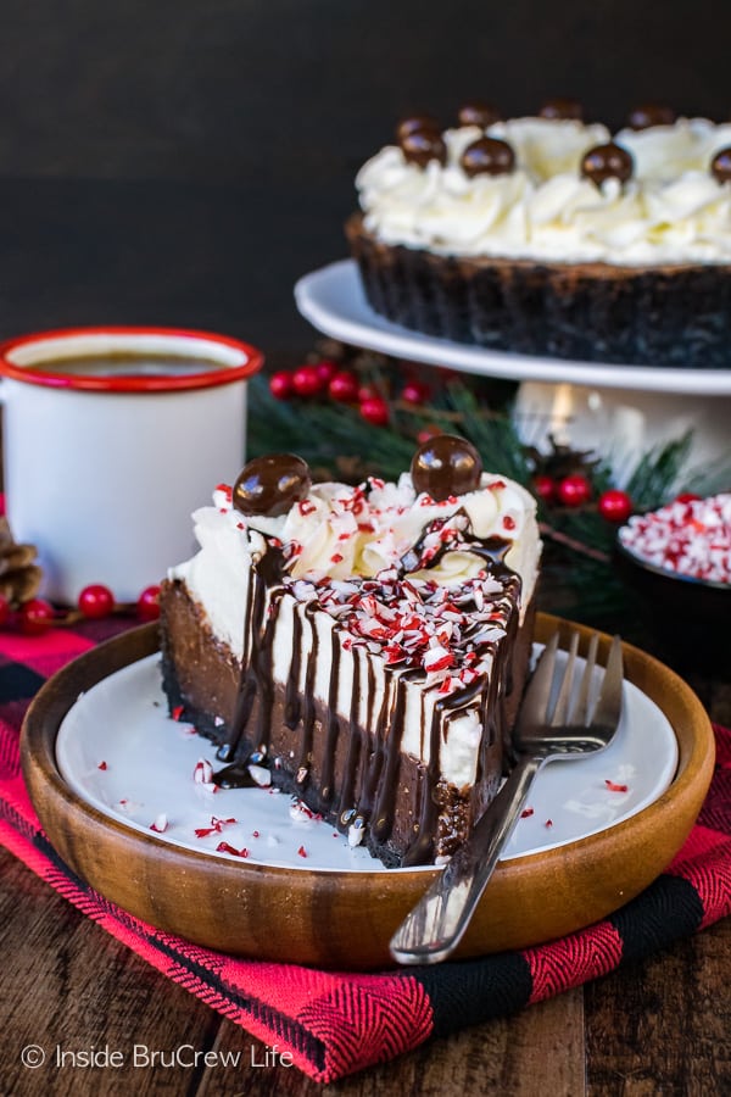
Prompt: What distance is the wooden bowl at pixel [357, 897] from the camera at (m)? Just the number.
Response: 0.54

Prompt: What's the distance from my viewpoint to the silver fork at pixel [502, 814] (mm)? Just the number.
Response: 579

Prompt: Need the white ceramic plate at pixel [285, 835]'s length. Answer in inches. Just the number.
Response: 7

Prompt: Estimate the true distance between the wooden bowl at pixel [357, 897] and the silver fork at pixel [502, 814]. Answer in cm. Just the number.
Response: 6

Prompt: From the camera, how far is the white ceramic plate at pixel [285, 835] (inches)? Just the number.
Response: 24

